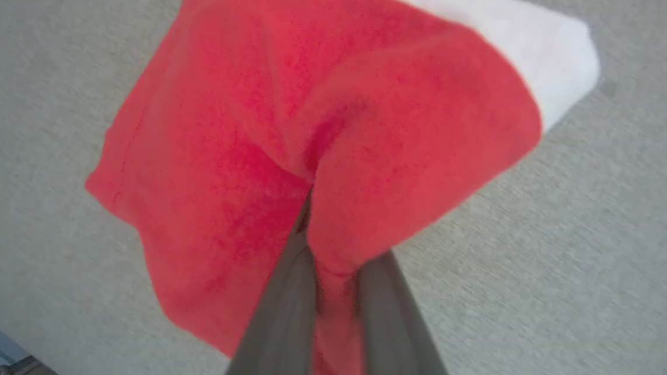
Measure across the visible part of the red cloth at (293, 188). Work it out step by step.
Actual size ≈ 18.7 cm
Opposite edges: (210, 342), (395, 0)
Apparent size = √((395 − 210)² + (342 − 0)²) = 389 px
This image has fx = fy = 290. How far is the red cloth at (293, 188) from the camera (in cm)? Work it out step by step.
Distance from the camera = focal length × actual size ÷ apparent size = 290 × 18.7 ÷ 389 = 13.9 cm
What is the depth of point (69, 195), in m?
0.158
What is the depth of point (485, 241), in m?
0.156
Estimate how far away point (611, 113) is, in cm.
16.0
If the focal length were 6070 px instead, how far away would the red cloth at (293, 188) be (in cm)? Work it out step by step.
Distance from the camera = focal length × actual size ÷ apparent size = 6070 × 18.7 ÷ 389 = 291.8 cm
